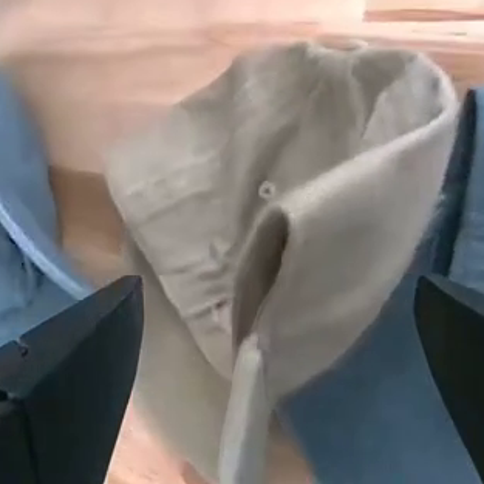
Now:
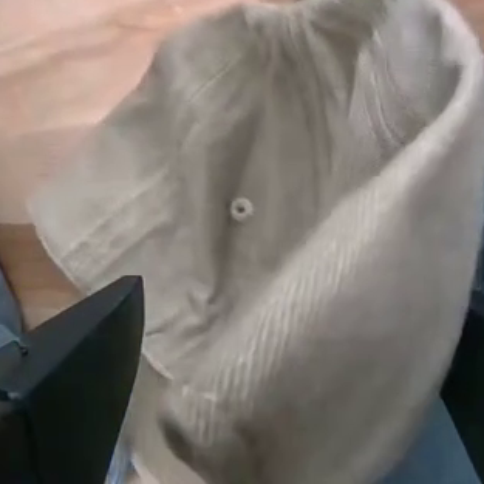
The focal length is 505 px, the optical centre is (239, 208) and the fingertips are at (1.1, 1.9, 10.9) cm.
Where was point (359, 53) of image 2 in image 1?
[380, 93]
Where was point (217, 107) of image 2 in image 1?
[269, 111]
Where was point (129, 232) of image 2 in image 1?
[177, 190]
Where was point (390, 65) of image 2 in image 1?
[401, 105]
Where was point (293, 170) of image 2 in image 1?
[313, 168]
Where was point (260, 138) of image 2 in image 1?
[295, 140]
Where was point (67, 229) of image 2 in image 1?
[129, 178]
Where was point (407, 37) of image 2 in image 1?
[415, 89]
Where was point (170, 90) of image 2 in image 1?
[239, 91]
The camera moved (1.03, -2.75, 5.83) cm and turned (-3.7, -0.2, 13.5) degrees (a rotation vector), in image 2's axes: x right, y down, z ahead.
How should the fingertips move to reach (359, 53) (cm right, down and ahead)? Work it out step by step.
Match in image 1: (380, 93)
Lens distortion: small
With the camera's turn undone = (380, 93) rotated by (3.7, 0.2, -13.5) degrees = (349, 28)
Shift in y = 28 - 53 = -25 px
Pixels from centre = 28 - 208 = -180 px
Depth = (focal length · move down - pixels from centre · move ahead) / shift = (505 · (-2.75) - (-180) · 5.83) / (-25) = (-1388.75 - (-1049.4)) / (-25) = -339.35 / (-25) = 13.6 cm
Right of the camera = (x - centre x) · depth / focal length = (359 - 239) · 13.6 / 505 = 3.2 cm
Down from the camera = (y - centre y) · depth / focal length = (53 - 208) · 13.6 / 505 = -4.2 cm
Offset = (right, down, depth) - fingertips = (3.2, -4.2, 13.6) - (1.1, 1.9, 10.9) = (2.1, -6.1, 2.7) cm
Would the fingertips close on that exact spot? no
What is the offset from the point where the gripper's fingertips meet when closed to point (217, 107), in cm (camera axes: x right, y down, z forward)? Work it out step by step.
Match in image 1: (269, 111)
Lens distortion: small
With the camera's turn undone = (269, 111) rotated by (3.7, 0.2, -13.5) degrees = (244, 72)
Shift in y = 72 - 107 = -35 px
Pixels from centre = 72 - 208 = -136 px
Depth = (focal length · move down - pixels from centre · move ahead) / shift = (505 · (-2.75) - (-136) · 5.83) / (-35) = (-1388.75 - (-792.88)) / (-35) = -595.87 / (-35) = 17.0 cm
Right of the camera = (x - centre x) · depth / focal length = (217 - 239) · 17.0 / 505 = -0.7 cm
Down from the camera = (y - centre y) · depth / focal length = (107 - 208) · 17.0 / 505 = -3.4 cm
Offset = (right, down, depth) - fingertips = (-0.7, -3.4, 17.0) - (1.1, 1.9, 10.9) = (-1.8, -5.3, 6.1) cm
Would the fingertips close on that exact spot? no
